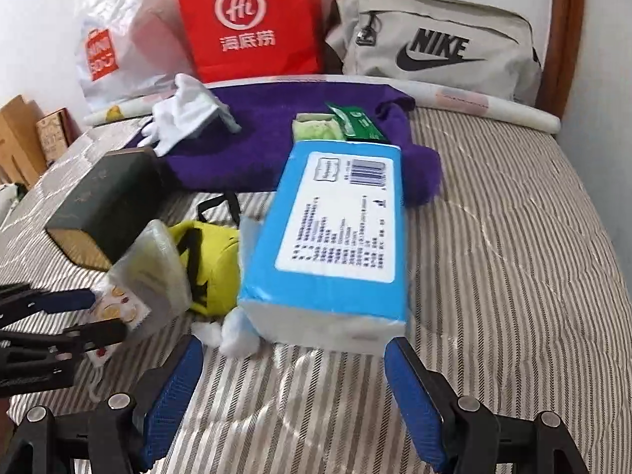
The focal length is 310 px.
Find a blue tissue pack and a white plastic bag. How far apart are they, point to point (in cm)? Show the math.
Blue tissue pack: pixel (333, 240), depth ≈ 17.4 cm
White plastic bag: pixel (113, 30), depth ≈ 36.0 cm
Gap in the image plane ≈ 52.3 cm
Depth gap = 36.0 - 17.4 = 18.6 cm
Straight-line distance = √(gap in the image plane² + depth gap²) = √(52.3² + 18.6²) = 55.5 cm
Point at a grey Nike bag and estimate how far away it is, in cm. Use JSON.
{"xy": [433, 45], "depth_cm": 33.9}
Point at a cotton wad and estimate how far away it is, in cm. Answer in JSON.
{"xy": [238, 338], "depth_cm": 18.2}
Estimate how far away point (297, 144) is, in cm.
24.4
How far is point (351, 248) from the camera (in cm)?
17.0
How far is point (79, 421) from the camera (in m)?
0.063
